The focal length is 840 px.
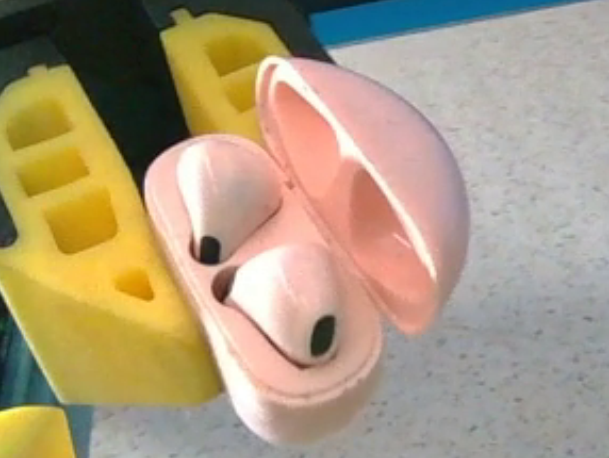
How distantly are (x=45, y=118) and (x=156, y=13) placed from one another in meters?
0.029

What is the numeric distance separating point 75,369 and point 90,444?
0.308 m

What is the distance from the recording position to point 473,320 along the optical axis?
1.440 feet

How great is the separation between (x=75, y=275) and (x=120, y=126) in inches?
2.67

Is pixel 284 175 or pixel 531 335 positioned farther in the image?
pixel 531 335

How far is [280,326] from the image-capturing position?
0.109 metres

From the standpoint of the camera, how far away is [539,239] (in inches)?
18.58

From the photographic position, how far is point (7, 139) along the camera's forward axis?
14.3 centimetres

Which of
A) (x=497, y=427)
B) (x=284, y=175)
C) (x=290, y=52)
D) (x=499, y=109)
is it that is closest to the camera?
(x=284, y=175)

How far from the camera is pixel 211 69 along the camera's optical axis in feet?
0.494

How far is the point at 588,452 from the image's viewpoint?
0.375 metres

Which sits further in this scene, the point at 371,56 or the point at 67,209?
the point at 371,56

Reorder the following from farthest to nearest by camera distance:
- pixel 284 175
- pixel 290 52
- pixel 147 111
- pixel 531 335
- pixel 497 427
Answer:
pixel 531 335, pixel 497 427, pixel 147 111, pixel 290 52, pixel 284 175

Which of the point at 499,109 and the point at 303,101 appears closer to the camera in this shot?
the point at 303,101

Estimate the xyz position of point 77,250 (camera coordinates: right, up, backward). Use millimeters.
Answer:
(-36, -3, -137)

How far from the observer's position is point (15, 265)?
5.05 inches

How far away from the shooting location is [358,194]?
0.383ft

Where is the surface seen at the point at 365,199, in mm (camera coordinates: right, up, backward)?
(9, 4, -117)

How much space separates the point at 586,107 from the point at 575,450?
0.852ft

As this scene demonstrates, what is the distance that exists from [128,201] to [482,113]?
1.509 ft

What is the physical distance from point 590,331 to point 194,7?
0.323 meters

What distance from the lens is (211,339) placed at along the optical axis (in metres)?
0.118

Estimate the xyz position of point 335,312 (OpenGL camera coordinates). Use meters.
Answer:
(0.004, -0.010, -0.109)
